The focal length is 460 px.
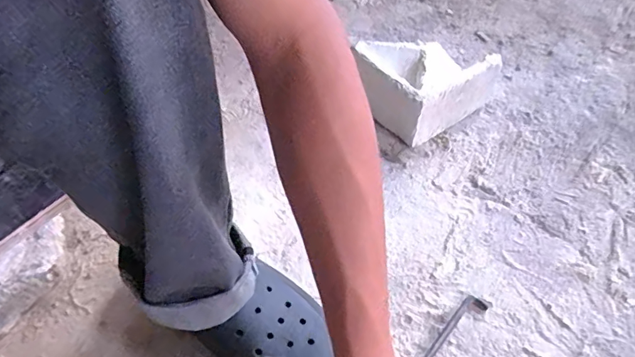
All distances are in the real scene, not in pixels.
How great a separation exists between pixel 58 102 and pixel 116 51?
0.05 m

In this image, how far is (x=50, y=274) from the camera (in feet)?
1.90

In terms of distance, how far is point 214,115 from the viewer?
294 millimetres

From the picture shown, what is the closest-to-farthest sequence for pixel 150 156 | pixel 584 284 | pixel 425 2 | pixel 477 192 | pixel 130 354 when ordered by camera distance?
1. pixel 150 156
2. pixel 130 354
3. pixel 584 284
4. pixel 477 192
5. pixel 425 2

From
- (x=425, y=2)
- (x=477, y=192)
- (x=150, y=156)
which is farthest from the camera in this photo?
(x=425, y=2)

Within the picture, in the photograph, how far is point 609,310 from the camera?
568 millimetres

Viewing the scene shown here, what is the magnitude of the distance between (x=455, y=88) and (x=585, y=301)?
0.35 meters

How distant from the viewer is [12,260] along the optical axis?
53.2 cm

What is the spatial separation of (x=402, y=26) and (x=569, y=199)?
48.9 centimetres

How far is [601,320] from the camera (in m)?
0.56

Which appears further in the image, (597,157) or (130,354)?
(597,157)

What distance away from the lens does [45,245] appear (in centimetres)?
57.9

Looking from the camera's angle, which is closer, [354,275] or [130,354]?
[354,275]

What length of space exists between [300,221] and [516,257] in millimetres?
416

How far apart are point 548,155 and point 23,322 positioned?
0.78 meters

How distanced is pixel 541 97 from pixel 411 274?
17.97 inches

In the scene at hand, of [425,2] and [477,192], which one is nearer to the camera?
[477,192]

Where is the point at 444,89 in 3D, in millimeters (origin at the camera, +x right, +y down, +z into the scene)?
(191, -133, 669)

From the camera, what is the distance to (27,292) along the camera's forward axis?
0.55 m

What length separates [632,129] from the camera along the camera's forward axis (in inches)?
30.44

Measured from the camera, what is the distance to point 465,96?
2.368 ft

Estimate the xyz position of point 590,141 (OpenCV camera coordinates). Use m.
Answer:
(0.477, -0.065, 0.759)

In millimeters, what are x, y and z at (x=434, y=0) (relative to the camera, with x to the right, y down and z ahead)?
(261, -394, 996)
